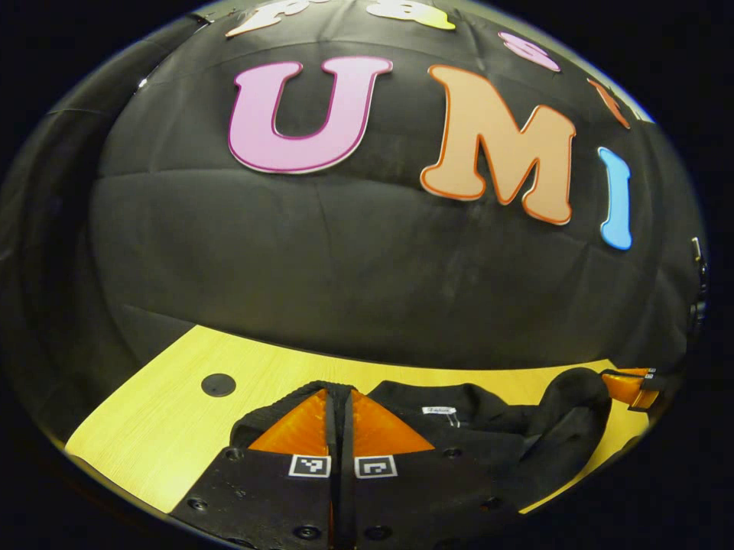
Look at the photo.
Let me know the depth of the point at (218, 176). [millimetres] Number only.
324
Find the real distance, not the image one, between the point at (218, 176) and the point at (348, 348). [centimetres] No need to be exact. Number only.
43
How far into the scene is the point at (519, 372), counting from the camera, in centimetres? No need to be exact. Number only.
41
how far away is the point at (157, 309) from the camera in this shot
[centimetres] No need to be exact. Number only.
38
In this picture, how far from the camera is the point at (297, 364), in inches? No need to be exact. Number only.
14
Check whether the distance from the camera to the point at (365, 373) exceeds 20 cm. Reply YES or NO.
YES.
